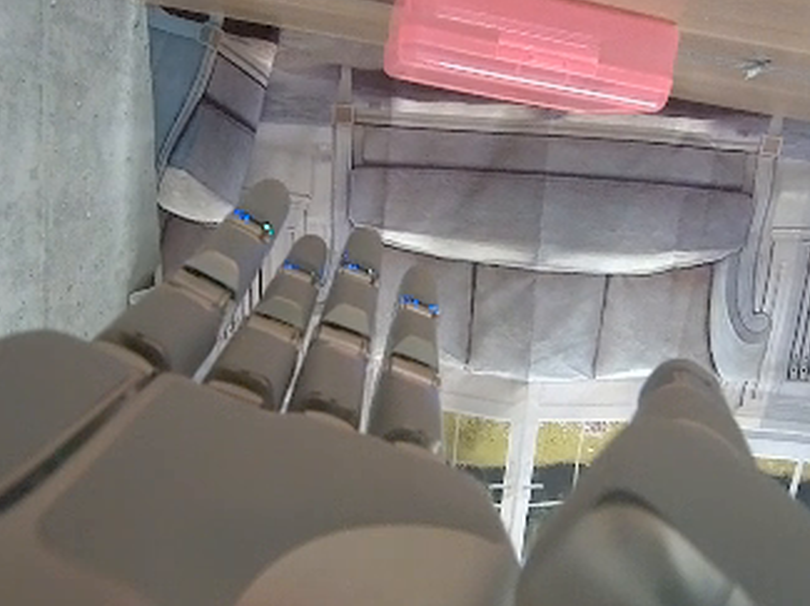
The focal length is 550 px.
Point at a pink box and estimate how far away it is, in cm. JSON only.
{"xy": [527, 38], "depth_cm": 37.7}
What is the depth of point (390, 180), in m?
0.783
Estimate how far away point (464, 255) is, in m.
0.812
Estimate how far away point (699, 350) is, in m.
0.849
